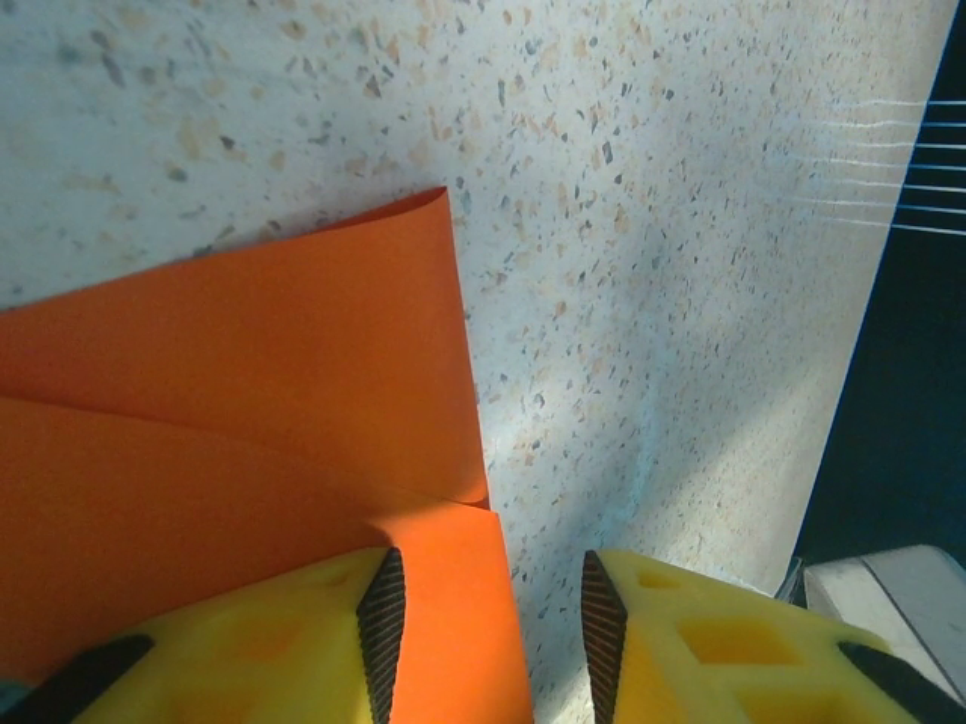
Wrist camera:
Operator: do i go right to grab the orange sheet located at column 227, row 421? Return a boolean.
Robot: false
